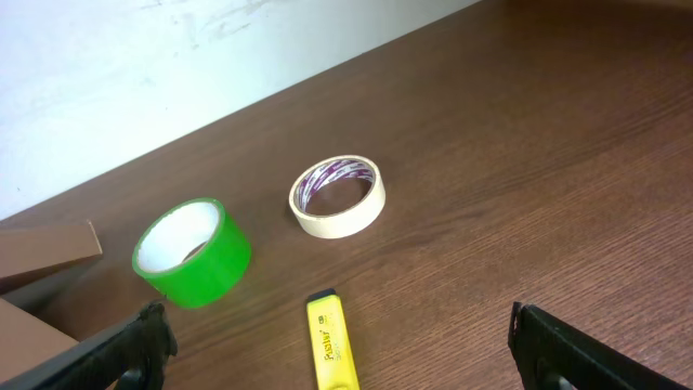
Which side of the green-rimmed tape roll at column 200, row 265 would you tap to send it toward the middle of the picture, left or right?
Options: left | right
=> left
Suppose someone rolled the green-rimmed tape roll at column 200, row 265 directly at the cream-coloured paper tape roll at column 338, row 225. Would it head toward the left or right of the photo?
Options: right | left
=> right
